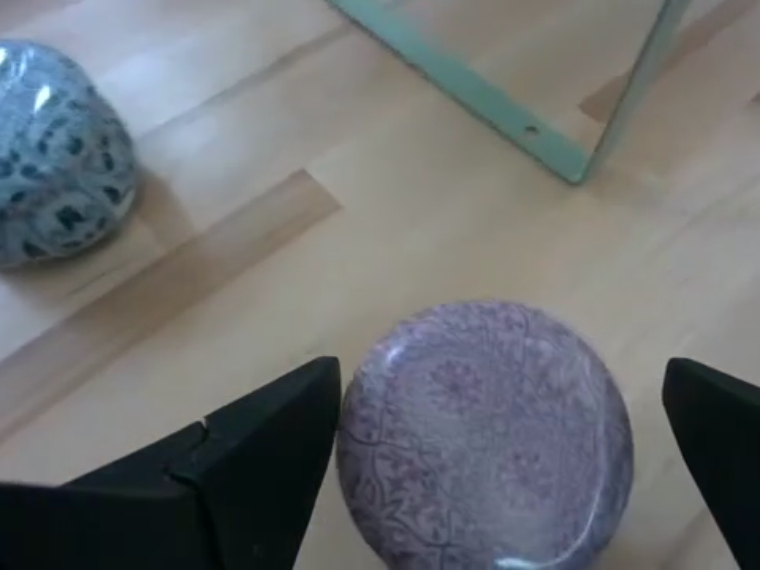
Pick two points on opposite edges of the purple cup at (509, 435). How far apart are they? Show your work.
True size ≈ 5.2 cm
Edges: (338, 435), (632, 435)
Apparent size = 632 - 338 = 294 px
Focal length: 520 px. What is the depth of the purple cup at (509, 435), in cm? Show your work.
Depth = focal length · true size / apparent size = 520 · 5.2 / 294 = 9.2 cm
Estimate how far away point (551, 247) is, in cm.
18.5
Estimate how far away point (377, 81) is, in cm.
20.8
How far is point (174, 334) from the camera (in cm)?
15.7
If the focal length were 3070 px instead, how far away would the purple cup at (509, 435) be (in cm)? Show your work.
Depth = focal length · true size / apparent size = 3070 · 5.2 / 294 = 54.3 cm
